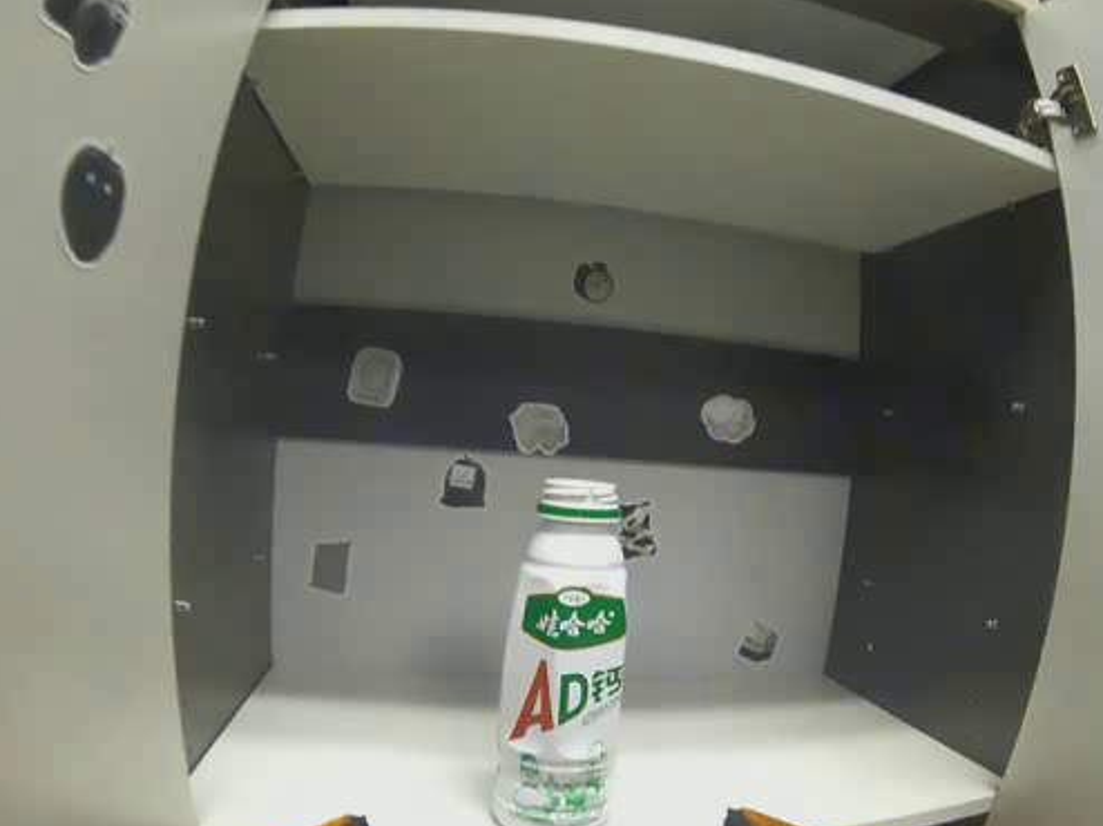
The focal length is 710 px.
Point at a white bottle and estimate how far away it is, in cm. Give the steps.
Position in the image: (561, 664)
Edge pixels: (504, 657), (624, 667)
Size in the image = √((624 − 504)² + (667 − 657)²) = 120 px
Physical size ≈ 5.3 cm
Depth = focal length × physical size ÷ size in the image = 710 × 5.3 ÷ 120 = 31.4 cm
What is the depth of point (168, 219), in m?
0.224
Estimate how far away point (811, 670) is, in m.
0.614
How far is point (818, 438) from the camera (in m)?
0.594
